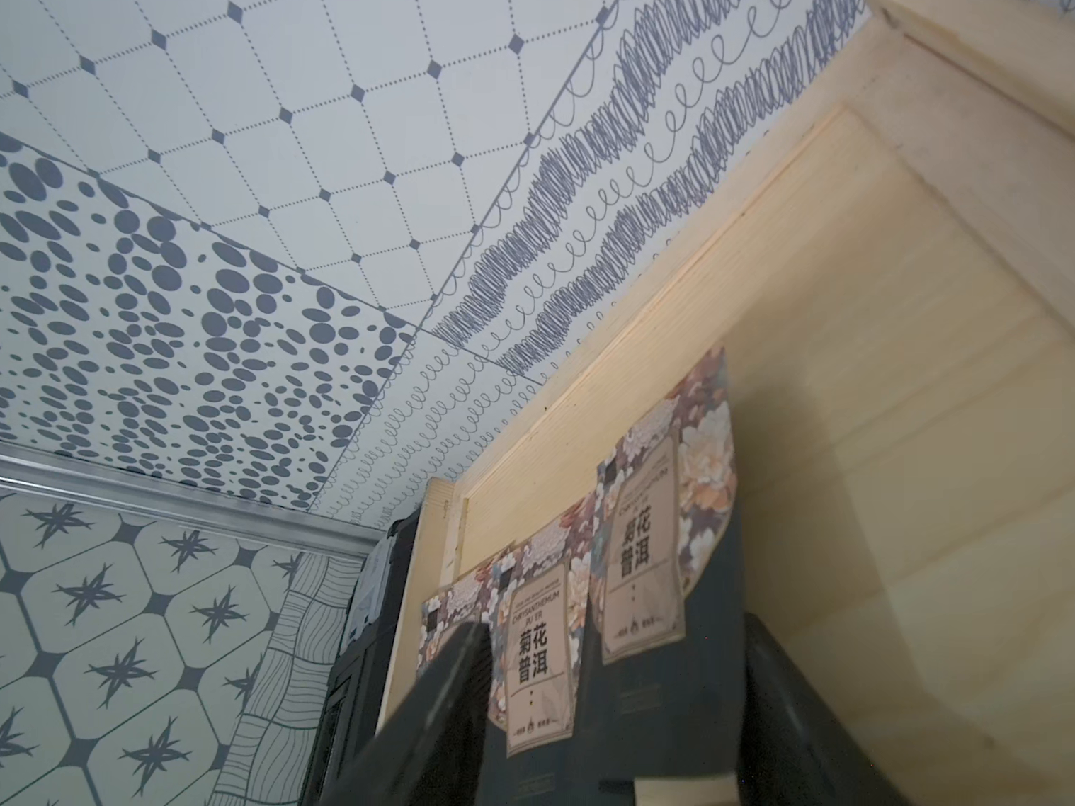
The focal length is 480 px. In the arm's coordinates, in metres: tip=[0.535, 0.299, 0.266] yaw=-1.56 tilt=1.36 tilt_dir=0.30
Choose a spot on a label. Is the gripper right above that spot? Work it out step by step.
Label: pixel (540, 715)
Going straight down, the gripper lands at: (662, 657)
Offset right in the image: about -0.068 m
Offset up in the image: about 0.000 m
Image right, in the arm's axes = (cos(yaw), sin(yaw)) = (cos(-1.56), sin(-1.56)) = (0.011, -1.000)
Image up, in the arm's axes = (-sin(yaw), cos(yaw)) = (1.000, 0.011)
Move = offset right * image right + offset up * image up = -0.068 * (0.011, -1.000) + 0.000 * (1.000, 0.011) = (-0.001, 0.068) m
Goal = tip + move = (0.535, 0.299) + (-0.001, 0.068) = (0.534, 0.367) m
Length of the move = sqrt((-0.001)^2 + 0.068^2) = 0.068 m
Lined up (within 0.02 m)? 0.068 >= 0.02, so no
